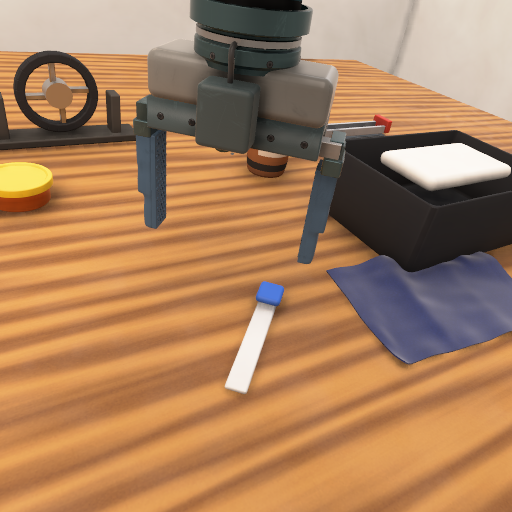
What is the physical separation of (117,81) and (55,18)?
0.747 m

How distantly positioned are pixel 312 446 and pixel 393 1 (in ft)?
7.611

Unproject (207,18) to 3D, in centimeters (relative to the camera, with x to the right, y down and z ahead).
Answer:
(-2.6, -12.5, 23.5)

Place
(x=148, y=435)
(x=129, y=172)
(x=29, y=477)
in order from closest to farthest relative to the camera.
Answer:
(x=29, y=477), (x=148, y=435), (x=129, y=172)

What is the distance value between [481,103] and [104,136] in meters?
1.857

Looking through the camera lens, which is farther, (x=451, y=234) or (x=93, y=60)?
(x=93, y=60)

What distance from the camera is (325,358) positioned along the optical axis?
15.13 inches

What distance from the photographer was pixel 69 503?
0.262 m

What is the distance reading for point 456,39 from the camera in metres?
2.023

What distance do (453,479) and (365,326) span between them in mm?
149

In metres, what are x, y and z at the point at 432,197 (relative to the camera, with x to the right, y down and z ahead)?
(0.268, -0.089, 0.679)

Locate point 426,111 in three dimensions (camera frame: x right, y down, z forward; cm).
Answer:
(42.5, -36.0, 111.4)

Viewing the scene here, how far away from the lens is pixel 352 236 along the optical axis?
560mm

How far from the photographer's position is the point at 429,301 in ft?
1.528

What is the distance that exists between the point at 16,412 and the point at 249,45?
0.279m

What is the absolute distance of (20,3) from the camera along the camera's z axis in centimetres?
140.4

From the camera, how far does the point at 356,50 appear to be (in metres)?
2.159

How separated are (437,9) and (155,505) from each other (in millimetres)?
2398

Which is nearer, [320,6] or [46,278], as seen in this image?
[46,278]

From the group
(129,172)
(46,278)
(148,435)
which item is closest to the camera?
(148,435)

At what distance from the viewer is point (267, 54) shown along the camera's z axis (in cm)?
24.2

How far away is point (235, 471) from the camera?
0.957ft

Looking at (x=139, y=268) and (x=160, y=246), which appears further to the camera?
(x=160, y=246)
